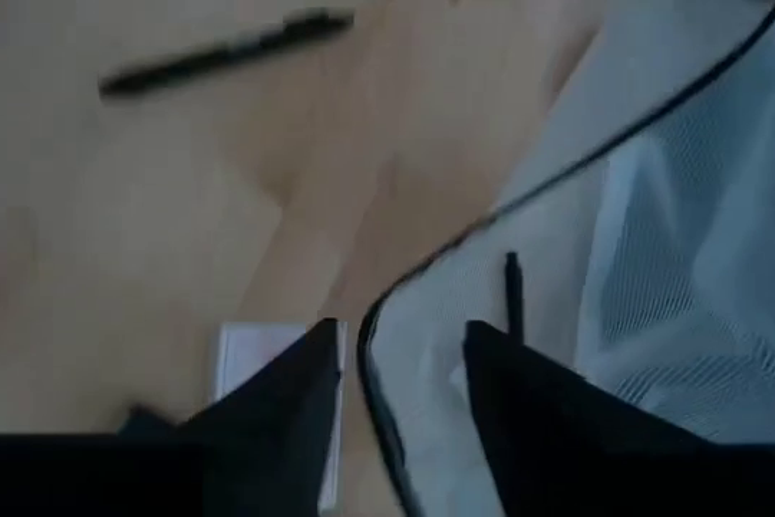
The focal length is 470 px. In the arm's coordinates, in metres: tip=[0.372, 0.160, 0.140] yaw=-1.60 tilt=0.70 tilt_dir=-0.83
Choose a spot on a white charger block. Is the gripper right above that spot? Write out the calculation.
White charger block: at (251, 342)
Spot straight below the gripper: (228, 323)
Error right in the image ≈ 0.011 m
Error up in the image ≈ -0.010 m
Image right, in the arm's axes = (cos(yaw), sin(yaw)) = (cos(-1.60), sin(-1.60)) = (-0.029, -1.000)
Image up, in the arm's axes = (-sin(yaw), cos(yaw)) = (1.000, -0.029)
Move = error right × image right + error up × image up = 0.011 × (-0.029, -1.000) + (-0.010) × (1.000, -0.029) = (-0.010, -0.011) m
Goal = tip + move = (0.372, 0.160) + (-0.010, -0.011) = (0.362, 0.149) m
Distance to move = √((-0.010)² + (-0.011)²) = 0.015 m
Lined up (within 0.02 m)? 0.015 < 0.02, so yes
